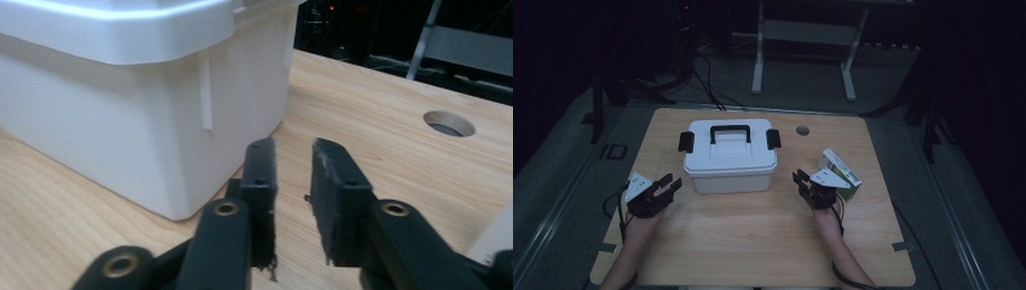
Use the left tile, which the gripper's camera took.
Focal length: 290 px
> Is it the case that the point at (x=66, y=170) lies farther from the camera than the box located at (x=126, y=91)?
yep
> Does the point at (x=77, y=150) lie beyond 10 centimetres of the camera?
yep
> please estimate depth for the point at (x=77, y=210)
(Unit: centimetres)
20.2 centimetres
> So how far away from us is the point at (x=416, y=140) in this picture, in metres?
0.275 metres
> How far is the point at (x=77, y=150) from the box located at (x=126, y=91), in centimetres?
9.5 centimetres
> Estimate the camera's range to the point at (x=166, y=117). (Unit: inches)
5.7 inches
